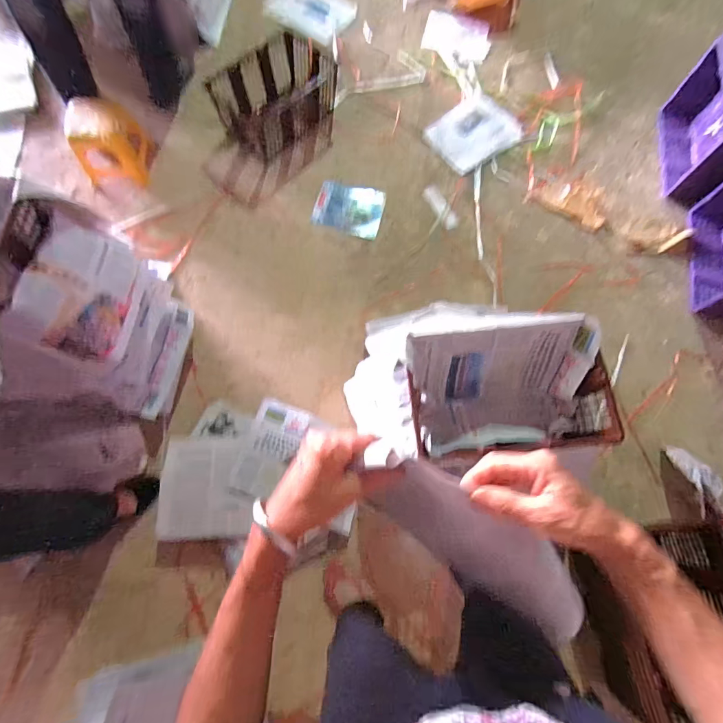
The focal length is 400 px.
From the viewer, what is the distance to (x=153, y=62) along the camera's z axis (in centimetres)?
152.5

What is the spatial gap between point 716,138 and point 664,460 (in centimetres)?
122.0

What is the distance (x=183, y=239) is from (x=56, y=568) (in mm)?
1098

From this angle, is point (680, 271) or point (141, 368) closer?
point (141, 368)

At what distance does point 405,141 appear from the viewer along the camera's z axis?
1634 mm

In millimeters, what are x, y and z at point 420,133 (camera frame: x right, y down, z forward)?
(246, -941, 1635)

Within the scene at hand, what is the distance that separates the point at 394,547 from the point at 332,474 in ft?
3.205

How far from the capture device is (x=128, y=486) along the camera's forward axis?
117.7cm

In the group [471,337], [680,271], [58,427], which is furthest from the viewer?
[680,271]

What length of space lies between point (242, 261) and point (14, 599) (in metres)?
1.186

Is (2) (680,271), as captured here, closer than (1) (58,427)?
No

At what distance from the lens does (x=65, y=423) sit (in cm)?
110.2

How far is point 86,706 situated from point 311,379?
1.029 m

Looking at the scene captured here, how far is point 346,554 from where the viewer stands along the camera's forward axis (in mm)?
1136

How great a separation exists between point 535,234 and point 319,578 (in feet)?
4.627

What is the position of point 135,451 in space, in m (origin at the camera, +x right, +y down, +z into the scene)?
(-0.682, 0.271, 1.196)

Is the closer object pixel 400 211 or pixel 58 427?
pixel 58 427

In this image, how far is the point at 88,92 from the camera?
1460 millimetres

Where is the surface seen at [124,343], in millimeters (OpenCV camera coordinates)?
(-583, -45, 973)

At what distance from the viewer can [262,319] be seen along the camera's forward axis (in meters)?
1.344

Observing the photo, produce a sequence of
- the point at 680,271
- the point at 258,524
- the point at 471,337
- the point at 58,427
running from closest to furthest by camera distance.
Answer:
the point at 258,524
the point at 471,337
the point at 58,427
the point at 680,271

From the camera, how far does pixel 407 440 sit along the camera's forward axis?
974 mm

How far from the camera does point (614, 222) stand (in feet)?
5.162
